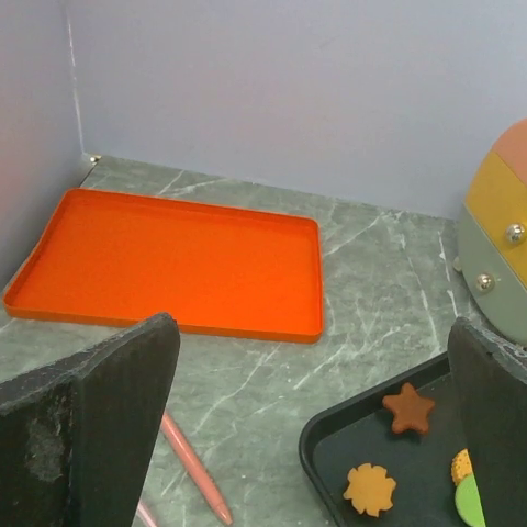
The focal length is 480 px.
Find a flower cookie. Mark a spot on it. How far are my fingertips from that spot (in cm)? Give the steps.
Where the fingertips would meet: pixel (310, 322), depth: about 14.9 cm
Flower cookie: pixel (369, 488), depth: about 39.8 cm
Ahead = object depth - fingertip depth = 39.8 - 14.9 = 24.9 cm
Right of the fingertips: about 3.9 cm
Down from the fingertips: about 16.9 cm
Total distance = sqrt(ahead^2 + right^2 + down^2) = sqrt(24.9^2 + 3.9^2 + 16.9^2) = 30.3 cm
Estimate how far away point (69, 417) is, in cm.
8.7
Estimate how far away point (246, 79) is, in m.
0.613
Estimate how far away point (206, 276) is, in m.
0.551
